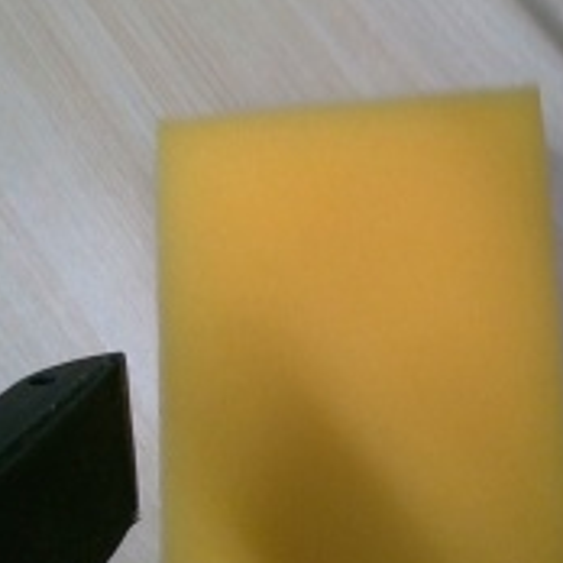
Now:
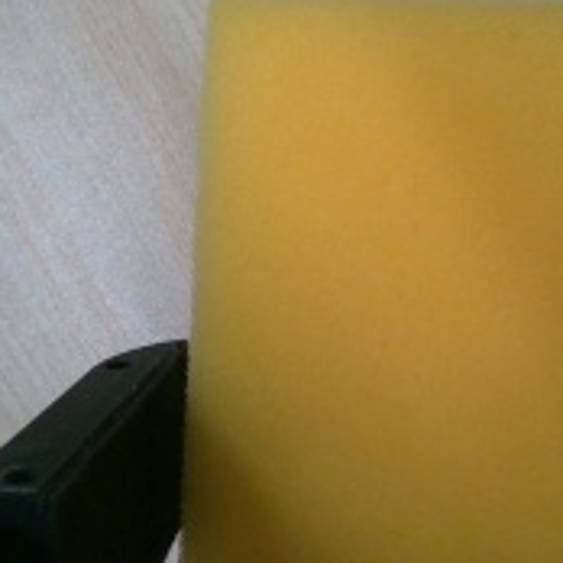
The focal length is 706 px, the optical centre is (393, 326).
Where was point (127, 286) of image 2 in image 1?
[121, 336]
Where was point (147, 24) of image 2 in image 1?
[124, 144]
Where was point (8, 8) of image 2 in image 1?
[24, 144]
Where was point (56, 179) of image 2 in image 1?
[65, 263]
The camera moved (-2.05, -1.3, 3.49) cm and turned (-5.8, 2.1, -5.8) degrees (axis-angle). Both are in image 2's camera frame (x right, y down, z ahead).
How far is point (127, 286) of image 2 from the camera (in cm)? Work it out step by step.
Same point in image 1: (121, 336)
Lens distortion: small
Corrected for the turn = (121, 336) rotated by (5.8, -2.1, 5.8) degrees = (93, 235)
Shift in y = 235 − 286 = -51 px
Pixels from centre = 235 − 326 = -91 px
Depth = (focal length × move down − pixels from centre × move ahead) ÷ shift = (706 × (-1.3) − (-91) × 3.49) ÷ (-51) = (-917.8 − (-317.59)) ÷ (-51) = -600.21 ÷ (-51) = 11.8 cm
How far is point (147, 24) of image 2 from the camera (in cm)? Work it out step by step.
Same point in image 1: (124, 144)
Lens distortion: small
Corrected for the turn = (124, 144) rotated by (5.8, -2.1, 5.8) degrees = (109, 33)
Shift in x = 109 − 147 = -38 px
Pixels from centre = 109 − 393 = -284 px
Depth = (focal length × move right − pixels from centre × move ahead) ÷ shift = (706 × (-2.05) − (-284) × 3.49) ÷ (-38) = (-1447.3 − (-991.16)) ÷ (-38) = -456.14 ÷ (-38) = 12.0 cm
